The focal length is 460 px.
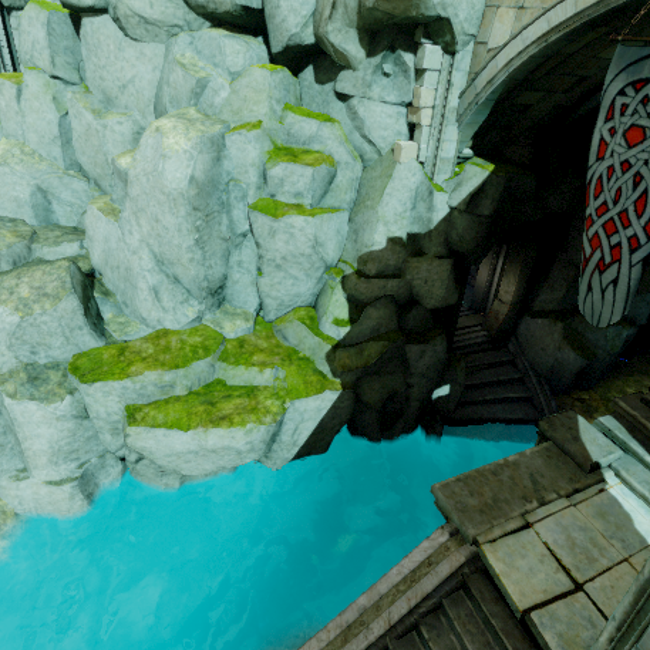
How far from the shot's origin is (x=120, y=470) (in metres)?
12.4

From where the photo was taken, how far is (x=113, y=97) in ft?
43.6

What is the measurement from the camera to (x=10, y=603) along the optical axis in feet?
34.5

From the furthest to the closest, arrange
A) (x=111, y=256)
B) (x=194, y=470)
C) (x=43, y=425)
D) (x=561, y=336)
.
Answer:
1. (x=561, y=336)
2. (x=111, y=256)
3. (x=194, y=470)
4. (x=43, y=425)

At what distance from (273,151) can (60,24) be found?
7.93 m

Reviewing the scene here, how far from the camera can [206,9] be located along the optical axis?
36.8 ft

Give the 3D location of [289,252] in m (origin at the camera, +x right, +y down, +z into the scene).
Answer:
(-0.90, -1.97, 12.01)

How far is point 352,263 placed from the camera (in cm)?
1216

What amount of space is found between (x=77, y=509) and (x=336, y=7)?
12988 mm

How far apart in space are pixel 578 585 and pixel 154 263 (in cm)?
1052

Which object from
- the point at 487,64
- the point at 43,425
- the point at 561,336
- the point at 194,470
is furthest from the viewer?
the point at 561,336

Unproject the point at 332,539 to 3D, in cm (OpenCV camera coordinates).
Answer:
(24, 522, 1179)

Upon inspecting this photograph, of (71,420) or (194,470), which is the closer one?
(71,420)

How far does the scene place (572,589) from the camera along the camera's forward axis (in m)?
5.29

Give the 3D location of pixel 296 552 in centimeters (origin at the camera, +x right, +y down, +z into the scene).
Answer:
(-62, 536, 1151)

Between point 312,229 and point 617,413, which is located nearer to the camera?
point 617,413

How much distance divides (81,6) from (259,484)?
13848 millimetres

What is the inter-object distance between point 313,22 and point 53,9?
8.17 m

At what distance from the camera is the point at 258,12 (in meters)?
11.2

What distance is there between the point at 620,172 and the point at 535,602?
6.43 metres

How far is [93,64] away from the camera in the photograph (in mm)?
13079

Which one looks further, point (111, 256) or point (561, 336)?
point (561, 336)

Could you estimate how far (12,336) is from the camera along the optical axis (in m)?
10.5
